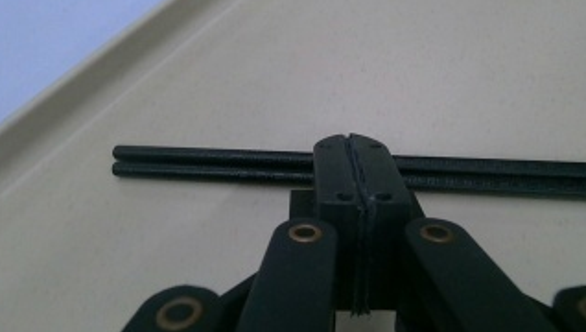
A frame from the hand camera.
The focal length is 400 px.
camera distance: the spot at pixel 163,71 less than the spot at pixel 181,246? no
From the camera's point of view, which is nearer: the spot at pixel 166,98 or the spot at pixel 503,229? the spot at pixel 503,229
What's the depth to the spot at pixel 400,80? about 127 millimeters
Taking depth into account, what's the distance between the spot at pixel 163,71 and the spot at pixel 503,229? about 115 millimeters
